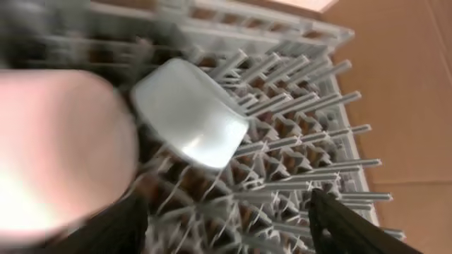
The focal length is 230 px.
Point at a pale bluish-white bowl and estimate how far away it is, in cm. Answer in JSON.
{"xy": [191, 112], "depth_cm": 19.5}
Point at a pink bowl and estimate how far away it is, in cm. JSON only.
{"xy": [57, 155], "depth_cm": 12.7}
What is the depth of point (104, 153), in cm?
15.8
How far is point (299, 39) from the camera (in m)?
0.356
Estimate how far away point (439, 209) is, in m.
0.385
